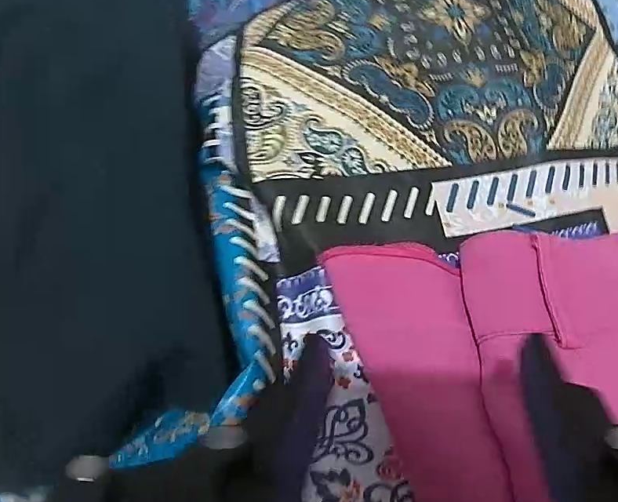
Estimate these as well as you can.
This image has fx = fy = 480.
In camera coordinates, point (499,266) has a depth of 16.6 cm.
From the camera's viewpoint, the farther of point (50,375) and point (590,131) is point (590,131).
From where the picture was taken, point (194,397) is about 16.9 cm away.
In this image, the depth of point (323,173) is roughly 20.3 cm.
The picture puts point (122,358) at a depth of 16.8 cm.
As far as I can tell, point (591,361) is 14.0 cm from the camera.
The real-world distance between point (50,375) and point (194,397) is approximately 7.4 cm.
